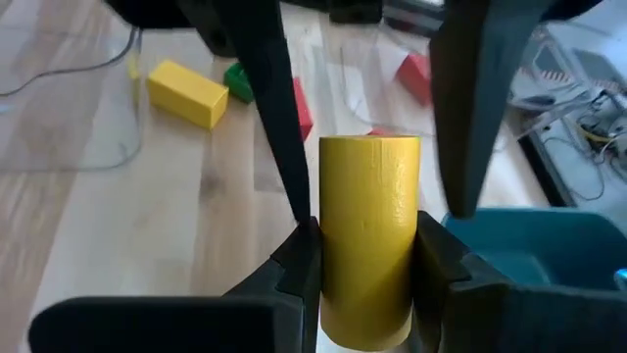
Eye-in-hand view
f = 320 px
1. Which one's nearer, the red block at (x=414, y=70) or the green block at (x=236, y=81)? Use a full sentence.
Comparing the red block at (x=414, y=70) with the green block at (x=236, y=81), the nearer to the camera is the green block.
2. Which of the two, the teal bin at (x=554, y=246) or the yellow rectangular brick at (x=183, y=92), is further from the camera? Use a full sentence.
Seen from the camera, of the teal bin at (x=554, y=246) and the yellow rectangular brick at (x=183, y=92) the further one is the teal bin.
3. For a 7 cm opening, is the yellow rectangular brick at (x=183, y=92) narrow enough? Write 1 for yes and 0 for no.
1
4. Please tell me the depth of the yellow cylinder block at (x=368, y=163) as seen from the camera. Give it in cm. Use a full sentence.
The camera is separated from the yellow cylinder block at (x=368, y=163) by 8.3 cm.
